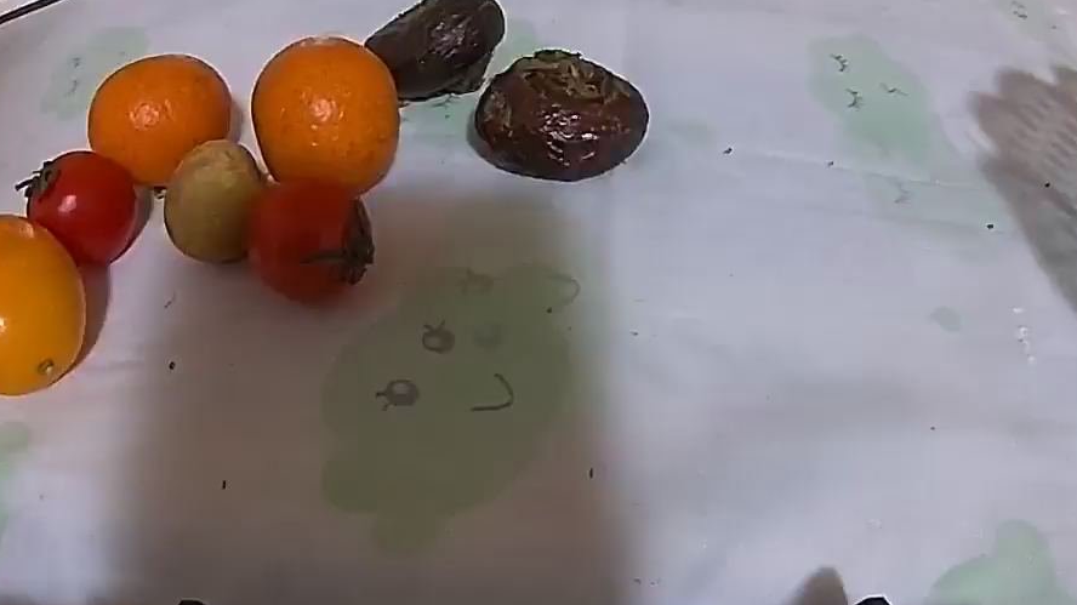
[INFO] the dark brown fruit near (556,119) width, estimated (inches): 1.5
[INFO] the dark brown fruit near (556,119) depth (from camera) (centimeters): 16.4
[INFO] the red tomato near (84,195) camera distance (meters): 0.147
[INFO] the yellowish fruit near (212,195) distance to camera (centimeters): 14.8
